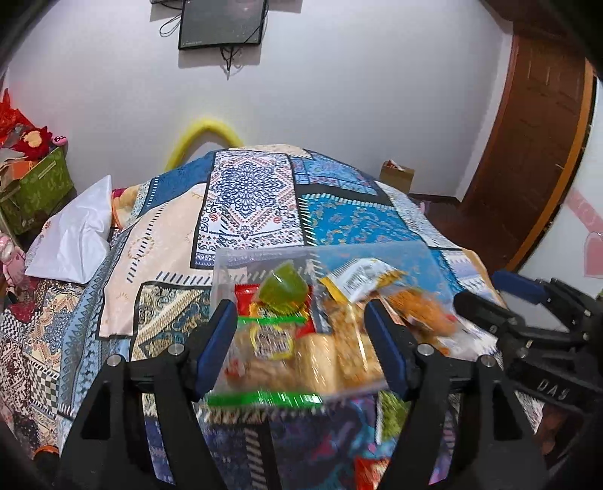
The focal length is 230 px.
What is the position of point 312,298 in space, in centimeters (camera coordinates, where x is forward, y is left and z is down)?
(24.7, -1.1, 6.0)

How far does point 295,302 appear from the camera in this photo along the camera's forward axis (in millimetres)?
229

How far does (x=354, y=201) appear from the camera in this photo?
0.452 m

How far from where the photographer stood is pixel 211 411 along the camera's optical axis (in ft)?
0.580

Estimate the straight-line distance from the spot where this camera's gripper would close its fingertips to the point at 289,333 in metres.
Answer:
0.060

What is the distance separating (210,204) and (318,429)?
1.160 feet

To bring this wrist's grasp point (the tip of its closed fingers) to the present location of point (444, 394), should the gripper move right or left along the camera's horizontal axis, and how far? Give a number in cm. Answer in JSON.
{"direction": "right", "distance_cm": 4.4}

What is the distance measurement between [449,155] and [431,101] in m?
0.528

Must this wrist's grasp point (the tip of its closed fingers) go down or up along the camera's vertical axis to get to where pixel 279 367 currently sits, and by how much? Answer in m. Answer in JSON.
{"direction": "down", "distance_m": 0.054}

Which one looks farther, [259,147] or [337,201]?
[259,147]

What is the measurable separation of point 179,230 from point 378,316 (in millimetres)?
329

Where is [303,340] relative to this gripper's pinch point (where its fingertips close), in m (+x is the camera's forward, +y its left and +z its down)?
(0.052, -0.002, 0.047)

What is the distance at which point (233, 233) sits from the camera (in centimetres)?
35.4

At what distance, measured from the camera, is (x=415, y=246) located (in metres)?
0.270

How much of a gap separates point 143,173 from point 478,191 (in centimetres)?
254.7

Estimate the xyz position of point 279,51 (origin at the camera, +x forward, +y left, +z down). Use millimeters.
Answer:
(849, 109, -946)

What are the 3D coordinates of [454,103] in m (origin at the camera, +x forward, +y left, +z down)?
(1.182, -1.111, -1.015)

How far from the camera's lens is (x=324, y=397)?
0.477 feet

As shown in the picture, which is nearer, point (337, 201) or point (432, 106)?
point (337, 201)

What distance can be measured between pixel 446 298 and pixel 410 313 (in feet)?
0.212

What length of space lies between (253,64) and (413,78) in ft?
3.148

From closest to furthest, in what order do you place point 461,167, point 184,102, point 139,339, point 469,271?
point 139,339 → point 469,271 → point 184,102 → point 461,167

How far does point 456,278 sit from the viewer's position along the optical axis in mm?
342

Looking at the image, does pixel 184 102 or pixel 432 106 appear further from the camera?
pixel 432 106

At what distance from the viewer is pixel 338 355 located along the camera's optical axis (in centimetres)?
18.1

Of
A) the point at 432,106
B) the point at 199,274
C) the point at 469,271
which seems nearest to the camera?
the point at 199,274

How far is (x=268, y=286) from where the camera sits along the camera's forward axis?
223 millimetres
